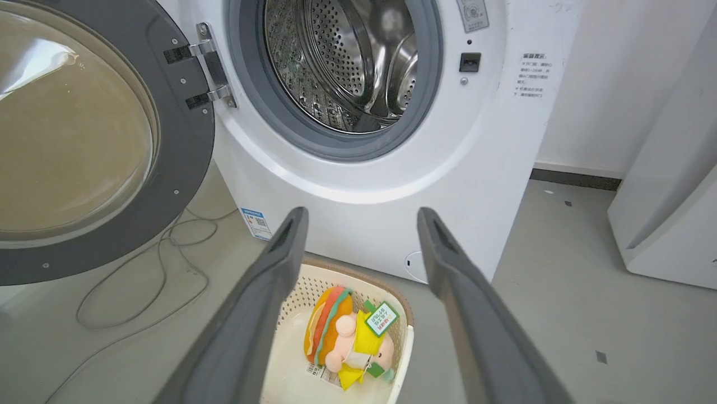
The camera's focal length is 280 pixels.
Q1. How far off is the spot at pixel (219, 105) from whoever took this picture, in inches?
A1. Roughly 20.7 inches.

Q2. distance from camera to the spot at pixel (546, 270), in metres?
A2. Depth: 0.641 metres.

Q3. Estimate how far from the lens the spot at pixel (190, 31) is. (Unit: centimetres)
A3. Its depth is about 44.8 centimetres.

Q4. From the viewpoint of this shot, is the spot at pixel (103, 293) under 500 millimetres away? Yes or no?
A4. no

